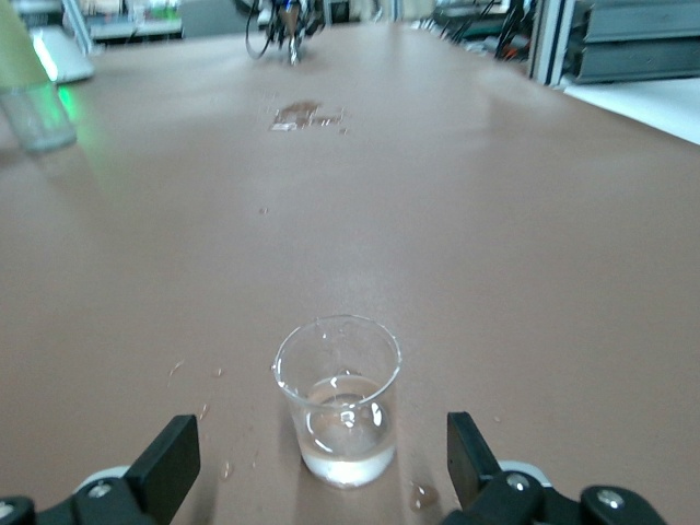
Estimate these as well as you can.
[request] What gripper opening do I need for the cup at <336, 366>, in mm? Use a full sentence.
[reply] The cup at <336, 366> has a width of 45 millimeters.
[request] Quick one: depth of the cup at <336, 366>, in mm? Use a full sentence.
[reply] The photo places the cup at <336, 366> at a depth of 211 millimeters.
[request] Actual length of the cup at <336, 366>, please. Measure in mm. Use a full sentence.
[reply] Taking its longest dimension, the cup at <336, 366> measures about 76 millimeters.
